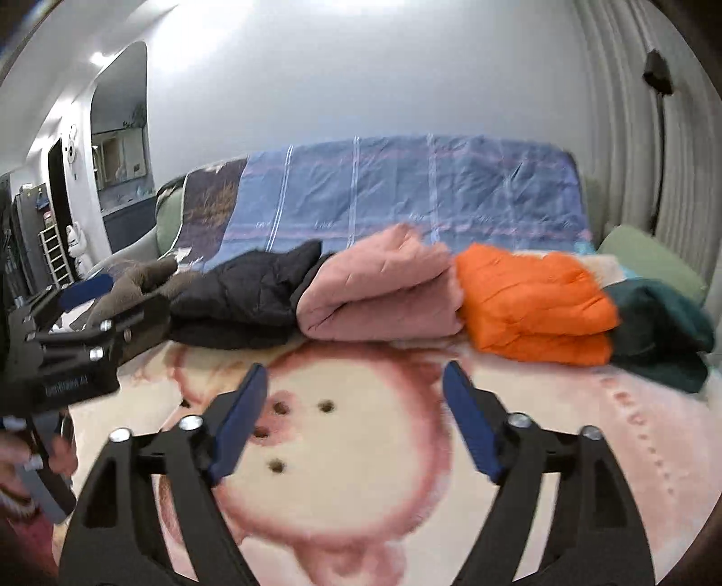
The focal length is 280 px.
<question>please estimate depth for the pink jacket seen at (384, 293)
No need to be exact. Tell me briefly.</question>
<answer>The distance between the lens and the pink jacket seen at (384, 293) is 41 cm.</answer>
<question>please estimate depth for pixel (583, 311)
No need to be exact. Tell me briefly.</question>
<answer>The distance between the lens and pixel (583, 311) is 31 cm.</answer>
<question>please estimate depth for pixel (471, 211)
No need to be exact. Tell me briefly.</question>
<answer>The distance between the lens and pixel (471, 211) is 101 cm.</answer>
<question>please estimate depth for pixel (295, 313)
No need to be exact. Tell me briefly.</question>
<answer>The distance between the lens and pixel (295, 313) is 41 cm.</answer>
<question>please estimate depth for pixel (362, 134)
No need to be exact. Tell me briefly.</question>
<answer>The distance between the lens and pixel (362, 134) is 117 cm.</answer>
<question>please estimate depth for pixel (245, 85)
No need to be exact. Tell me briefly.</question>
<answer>The distance between the lens and pixel (245, 85) is 113 cm.</answer>
